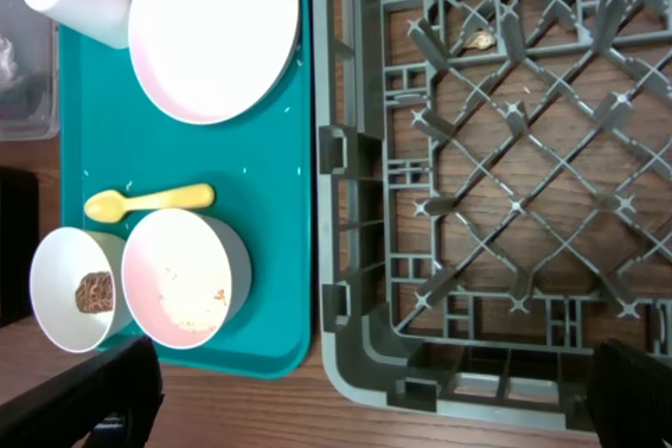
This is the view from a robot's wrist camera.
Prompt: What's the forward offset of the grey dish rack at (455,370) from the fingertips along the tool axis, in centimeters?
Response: 14.2

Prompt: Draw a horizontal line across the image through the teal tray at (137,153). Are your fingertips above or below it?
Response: below

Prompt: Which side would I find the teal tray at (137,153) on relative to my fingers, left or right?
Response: left

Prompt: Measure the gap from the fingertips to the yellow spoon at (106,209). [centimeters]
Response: 44.5

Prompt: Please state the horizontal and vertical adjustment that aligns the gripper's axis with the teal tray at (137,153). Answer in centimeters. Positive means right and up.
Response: (-24.2, -8.0)

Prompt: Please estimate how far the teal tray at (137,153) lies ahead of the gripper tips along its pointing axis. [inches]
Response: 14.1

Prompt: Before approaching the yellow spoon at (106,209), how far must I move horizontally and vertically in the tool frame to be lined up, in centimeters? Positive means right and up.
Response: (-27.0, -12.8)

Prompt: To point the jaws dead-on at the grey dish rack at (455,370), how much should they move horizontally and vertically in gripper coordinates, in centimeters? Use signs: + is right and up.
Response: (5.1, -14.8)

